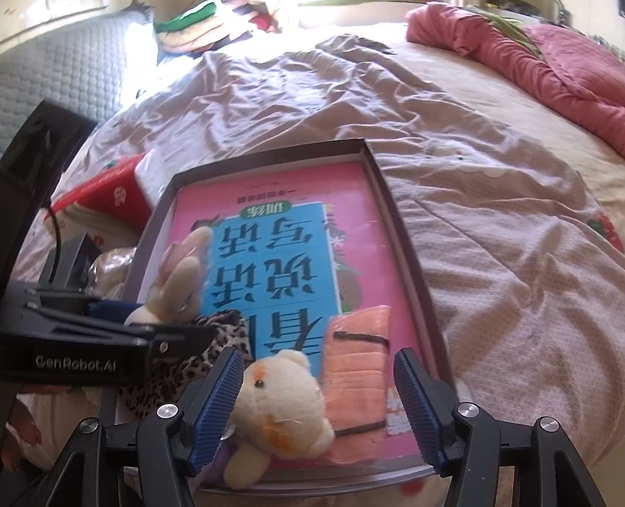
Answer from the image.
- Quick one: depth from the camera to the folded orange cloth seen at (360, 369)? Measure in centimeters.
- Roughly 14.7 cm.
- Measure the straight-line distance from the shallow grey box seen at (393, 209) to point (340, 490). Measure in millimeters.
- Roughly 197 mm.
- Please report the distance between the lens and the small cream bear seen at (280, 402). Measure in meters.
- Roughly 0.121 m.
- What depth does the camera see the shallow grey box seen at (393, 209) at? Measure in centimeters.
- Roughly 22.5 cm.
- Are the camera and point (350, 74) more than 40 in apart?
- No.
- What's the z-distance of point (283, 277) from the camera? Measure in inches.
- Roughly 8.9 in.
